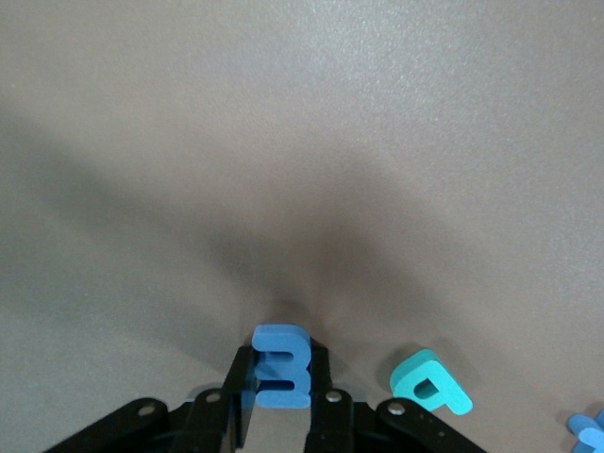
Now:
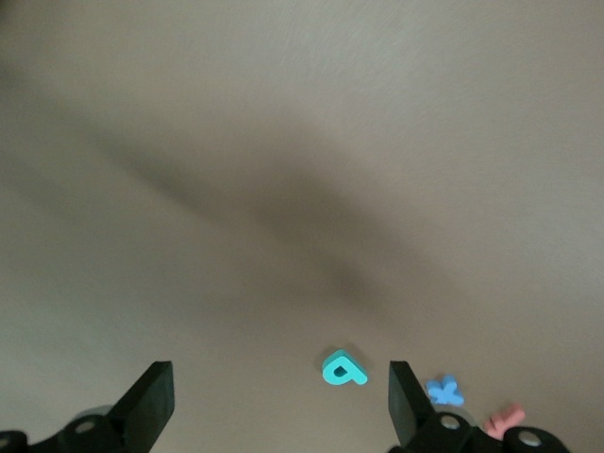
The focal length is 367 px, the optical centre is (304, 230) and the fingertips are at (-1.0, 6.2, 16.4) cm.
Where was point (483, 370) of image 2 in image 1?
out of view
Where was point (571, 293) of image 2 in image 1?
out of view
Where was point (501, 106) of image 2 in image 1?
out of view
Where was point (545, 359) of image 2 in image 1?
out of view
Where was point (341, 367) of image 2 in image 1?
[428, 381]
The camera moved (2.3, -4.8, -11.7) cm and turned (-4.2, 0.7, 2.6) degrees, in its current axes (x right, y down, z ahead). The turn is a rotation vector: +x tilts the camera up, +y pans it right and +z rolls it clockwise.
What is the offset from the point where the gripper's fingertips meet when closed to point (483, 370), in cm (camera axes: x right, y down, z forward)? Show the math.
In image 1: out of view, so can't triangulate
Depth by eye ≈ 27.7 cm
Right of the camera ≈ 13.6 cm
Down from the camera ≈ 10.7 cm
Offset = (right, down, depth) − fingertips = (13.6, 10.7, 27.7) − (-1.0, 6.2, 16.4) = (14.6, 4.5, 11.3) cm
Between the fingers? no
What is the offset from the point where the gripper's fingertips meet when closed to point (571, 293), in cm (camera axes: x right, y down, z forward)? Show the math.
In image 1: out of view, so can't triangulate
Depth by eye ≈ 25.4 cm
Right of the camera ≈ 18.7 cm
Down from the camera ≈ 4.4 cm
Offset = (right, down, depth) − fingertips = (18.7, 4.4, 25.4) − (-1.0, 6.2, 16.4) = (19.7, -1.8, 9.0) cm
Between the fingers? no
